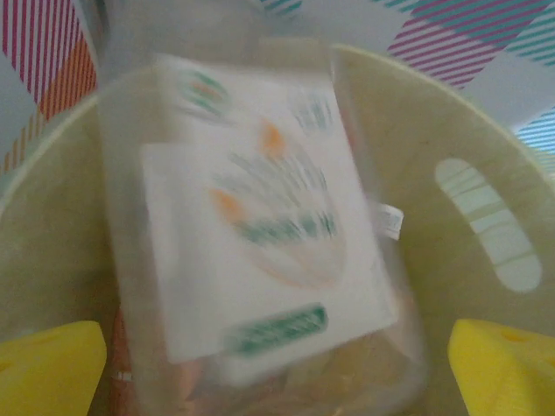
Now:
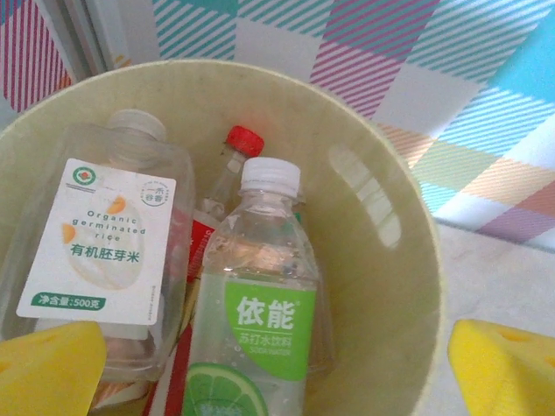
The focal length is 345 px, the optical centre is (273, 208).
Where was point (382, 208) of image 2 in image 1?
[511, 246]
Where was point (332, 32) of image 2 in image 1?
[424, 8]
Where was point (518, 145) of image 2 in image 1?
out of view
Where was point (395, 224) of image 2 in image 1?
[533, 269]
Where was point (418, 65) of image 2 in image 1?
[517, 54]
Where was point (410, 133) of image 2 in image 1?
hidden
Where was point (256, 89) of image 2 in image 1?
[364, 84]
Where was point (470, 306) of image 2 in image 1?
hidden
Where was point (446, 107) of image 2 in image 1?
[533, 105]
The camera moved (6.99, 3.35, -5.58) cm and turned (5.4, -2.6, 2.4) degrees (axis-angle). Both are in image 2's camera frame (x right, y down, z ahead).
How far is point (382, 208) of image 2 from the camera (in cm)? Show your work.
Same point in image 1: (511, 246)
Lens distortion: small
With the camera's turn undone = (511, 246) rotated by (-5.4, 2.6, -2.4) degrees = (541, 270)
Disparity in x = 541 − 382 = 159 px
Pixels from centre = 541 − 273 = 268 px
Depth = (focal length × move right − pixels from centre × move ahead) / disparity = (345 × 6.99 − 268 × (-5.58)) / 159 = (2411.55 − (-1495.44)) / 159 = 3906.99 / 159 = 24.6 cm
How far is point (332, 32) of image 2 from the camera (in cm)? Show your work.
Same point in image 1: (424, 8)
Lens distortion: small
With the camera's turn undone = (424, 8) rotated by (-5.4, 2.6, -2.4) degrees = (427, 40)
Disparity in x = 427 − 332 = 95 px
Pixels from centre = 427 − 273 = 154 px
Depth = (focal length × move right − pixels from centre × move ahead) / disparity = (345 × 6.99 − 154 × (-5.58)) / 95 = (2411.55 − (-859.32)) / 95 = 3270.87 / 95 = 34.4 cm
